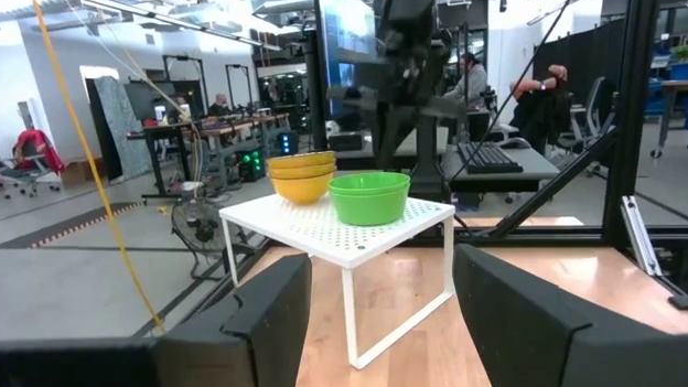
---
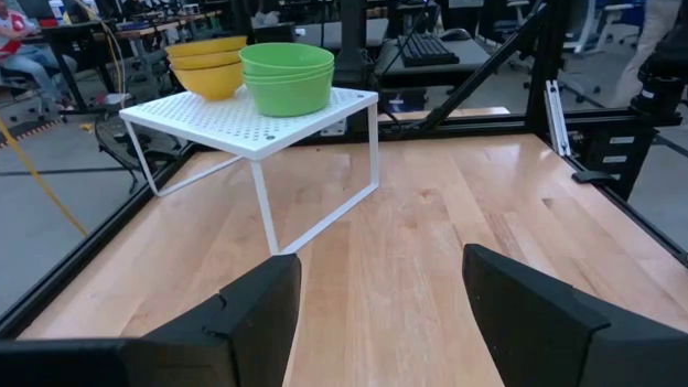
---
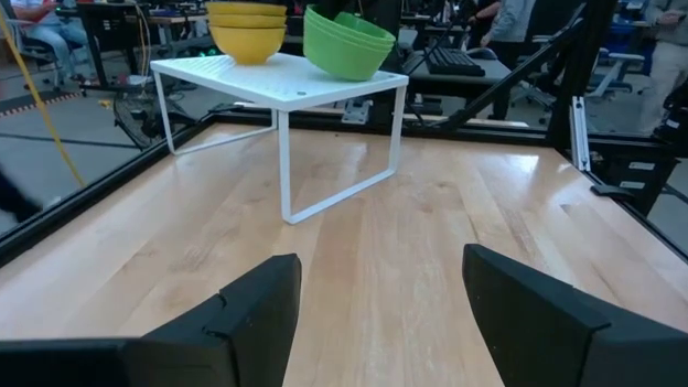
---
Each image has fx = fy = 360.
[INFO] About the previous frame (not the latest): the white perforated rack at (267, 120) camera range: 0.45 m
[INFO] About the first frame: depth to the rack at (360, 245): 0.43 m
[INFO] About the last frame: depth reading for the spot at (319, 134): 0.75 m
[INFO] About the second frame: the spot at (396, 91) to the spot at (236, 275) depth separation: 0.60 m
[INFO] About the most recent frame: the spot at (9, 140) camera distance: 2.76 m
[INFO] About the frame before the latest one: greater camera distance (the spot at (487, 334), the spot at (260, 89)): The spot at (260, 89)
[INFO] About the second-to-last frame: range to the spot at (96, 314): 0.40 m
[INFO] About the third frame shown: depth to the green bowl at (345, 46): 0.43 m
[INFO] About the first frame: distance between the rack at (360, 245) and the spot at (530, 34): 4.80 m
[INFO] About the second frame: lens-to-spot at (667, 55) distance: 0.64 m
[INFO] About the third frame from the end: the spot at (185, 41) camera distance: 4.86 m
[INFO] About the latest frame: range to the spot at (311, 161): 0.62 m
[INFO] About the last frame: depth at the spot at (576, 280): 0.37 m
